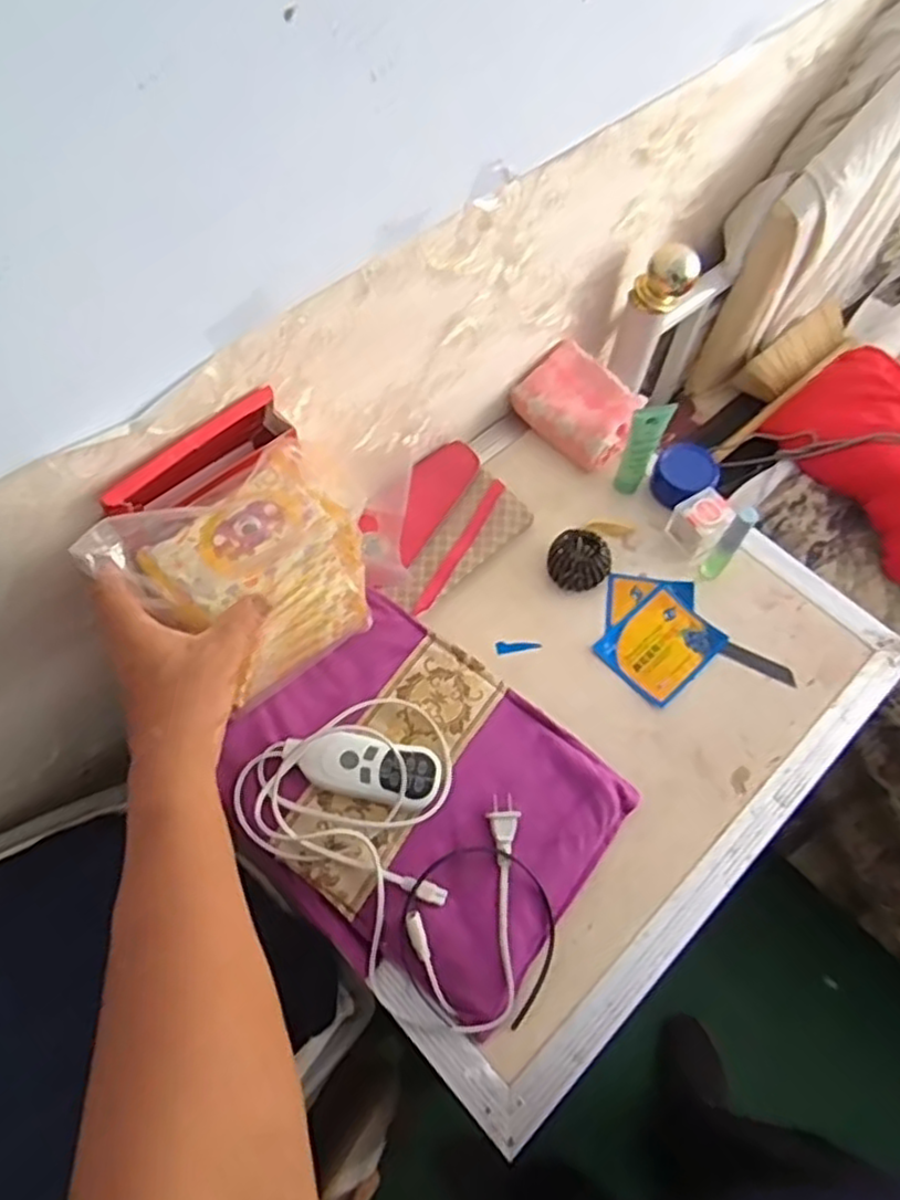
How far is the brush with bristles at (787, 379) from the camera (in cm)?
106.1
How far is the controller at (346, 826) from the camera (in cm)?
59.3
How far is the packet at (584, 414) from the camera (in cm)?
85.1
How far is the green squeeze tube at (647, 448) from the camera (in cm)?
78.4
